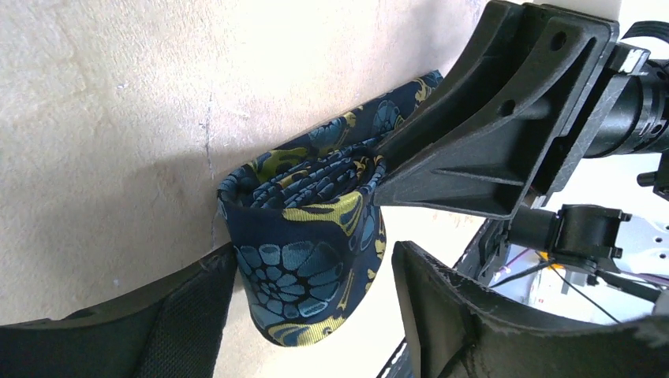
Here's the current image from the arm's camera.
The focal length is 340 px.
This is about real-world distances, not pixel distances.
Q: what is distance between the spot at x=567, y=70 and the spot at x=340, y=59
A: 11.1 cm.
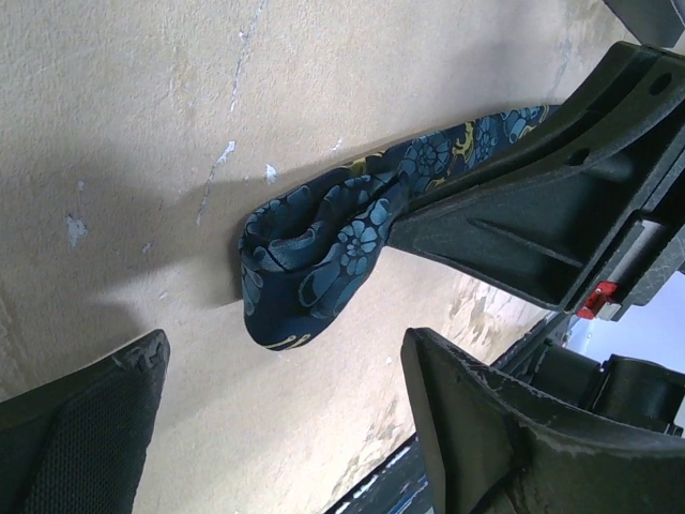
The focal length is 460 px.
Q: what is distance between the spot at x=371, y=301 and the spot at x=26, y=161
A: 17.9 cm.
